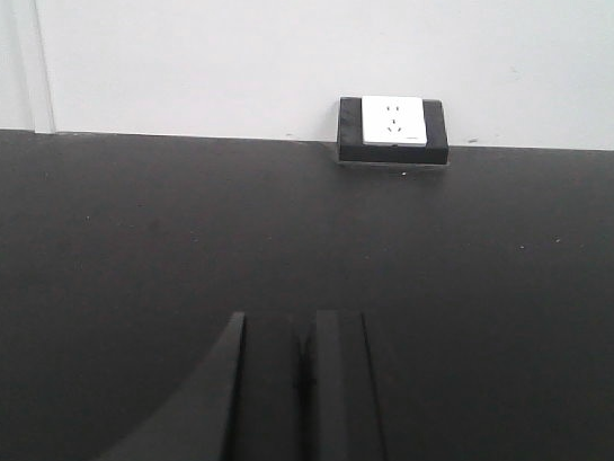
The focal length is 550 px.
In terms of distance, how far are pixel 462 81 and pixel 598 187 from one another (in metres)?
0.231

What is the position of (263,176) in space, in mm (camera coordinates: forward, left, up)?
(691, 55, 68)

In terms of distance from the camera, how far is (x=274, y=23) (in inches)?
29.59

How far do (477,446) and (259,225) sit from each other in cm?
31.0

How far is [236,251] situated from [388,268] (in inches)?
5.49

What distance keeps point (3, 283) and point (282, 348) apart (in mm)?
425

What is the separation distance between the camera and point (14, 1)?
74.0cm

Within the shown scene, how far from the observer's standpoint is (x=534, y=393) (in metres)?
0.362

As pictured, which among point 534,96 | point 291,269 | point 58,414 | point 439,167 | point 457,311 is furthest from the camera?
point 534,96

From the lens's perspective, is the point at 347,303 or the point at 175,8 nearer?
the point at 347,303

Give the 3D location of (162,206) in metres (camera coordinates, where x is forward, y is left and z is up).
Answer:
(0.596, 0.155, 0.025)

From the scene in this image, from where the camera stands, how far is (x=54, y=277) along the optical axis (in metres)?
0.463

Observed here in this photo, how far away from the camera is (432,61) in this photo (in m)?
0.773

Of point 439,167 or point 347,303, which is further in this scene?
point 439,167

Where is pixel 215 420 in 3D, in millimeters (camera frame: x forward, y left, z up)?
(82, 13, -28)

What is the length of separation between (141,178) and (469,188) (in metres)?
0.396

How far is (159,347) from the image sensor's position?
0.388 m

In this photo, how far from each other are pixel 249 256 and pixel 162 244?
84 millimetres

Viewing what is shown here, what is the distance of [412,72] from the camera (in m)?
0.780

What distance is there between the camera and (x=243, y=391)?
9.3 cm

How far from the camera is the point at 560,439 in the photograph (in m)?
0.329

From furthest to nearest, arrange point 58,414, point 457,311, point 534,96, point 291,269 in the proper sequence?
point 534,96 → point 291,269 → point 457,311 → point 58,414

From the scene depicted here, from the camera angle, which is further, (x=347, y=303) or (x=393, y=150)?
(x=393, y=150)
